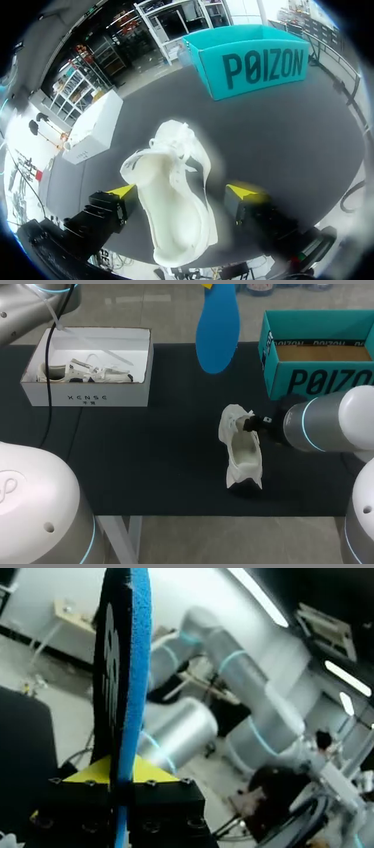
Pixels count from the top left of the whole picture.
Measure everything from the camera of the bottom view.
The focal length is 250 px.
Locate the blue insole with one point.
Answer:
[126, 657]

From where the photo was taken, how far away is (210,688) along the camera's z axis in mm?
3960

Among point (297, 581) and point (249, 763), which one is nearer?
point (249, 763)

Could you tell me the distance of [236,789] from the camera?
3.38m

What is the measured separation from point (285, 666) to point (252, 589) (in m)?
2.01

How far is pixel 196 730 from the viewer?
42.4 centimetres

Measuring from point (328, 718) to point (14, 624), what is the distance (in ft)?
25.31

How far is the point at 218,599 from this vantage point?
3.73 metres

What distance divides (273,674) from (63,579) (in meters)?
4.33

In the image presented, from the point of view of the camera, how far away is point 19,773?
56.1 cm

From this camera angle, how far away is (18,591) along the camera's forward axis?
2180 millimetres

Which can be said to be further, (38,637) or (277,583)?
(277,583)

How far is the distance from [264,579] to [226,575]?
2.062 ft

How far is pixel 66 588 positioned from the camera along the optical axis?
2.48 metres

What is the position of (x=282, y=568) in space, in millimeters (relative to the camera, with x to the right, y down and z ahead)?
(1780, -2196, 3515)

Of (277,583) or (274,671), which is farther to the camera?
(274,671)

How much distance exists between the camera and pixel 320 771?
766 mm

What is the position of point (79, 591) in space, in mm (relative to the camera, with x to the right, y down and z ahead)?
(-1292, -1436, 2585)
